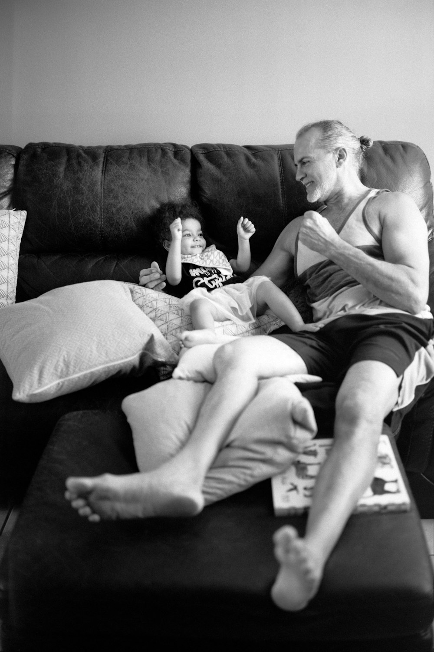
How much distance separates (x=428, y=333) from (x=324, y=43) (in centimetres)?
153

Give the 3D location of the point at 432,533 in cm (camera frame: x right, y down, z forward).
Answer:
(62, 59, 169)

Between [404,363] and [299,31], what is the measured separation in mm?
1712

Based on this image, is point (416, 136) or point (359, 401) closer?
point (359, 401)

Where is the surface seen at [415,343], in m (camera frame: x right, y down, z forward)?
(0.52, 0.04, 1.54)

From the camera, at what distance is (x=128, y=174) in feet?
7.19

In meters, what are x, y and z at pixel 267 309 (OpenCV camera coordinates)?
(0.17, -0.06, 2.00)

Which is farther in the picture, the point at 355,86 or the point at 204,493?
the point at 355,86

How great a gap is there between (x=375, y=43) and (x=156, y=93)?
3.15 feet

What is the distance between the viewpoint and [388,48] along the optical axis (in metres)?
2.52

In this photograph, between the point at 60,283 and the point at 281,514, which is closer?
the point at 281,514

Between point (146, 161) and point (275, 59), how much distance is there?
2.63ft

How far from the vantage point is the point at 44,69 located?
2.56 m

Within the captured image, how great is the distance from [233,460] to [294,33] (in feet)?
6.66

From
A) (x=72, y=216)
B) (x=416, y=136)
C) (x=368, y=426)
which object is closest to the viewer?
(x=368, y=426)

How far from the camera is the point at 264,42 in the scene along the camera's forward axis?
99.3 inches

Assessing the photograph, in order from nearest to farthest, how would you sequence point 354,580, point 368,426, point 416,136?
point 354,580, point 368,426, point 416,136

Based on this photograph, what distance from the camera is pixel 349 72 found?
2.54 m

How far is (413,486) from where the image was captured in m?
1.69

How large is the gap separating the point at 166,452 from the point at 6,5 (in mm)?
2224

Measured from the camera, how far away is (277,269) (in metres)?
2.09

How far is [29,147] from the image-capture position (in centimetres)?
228

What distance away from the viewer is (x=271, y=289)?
75.7 inches
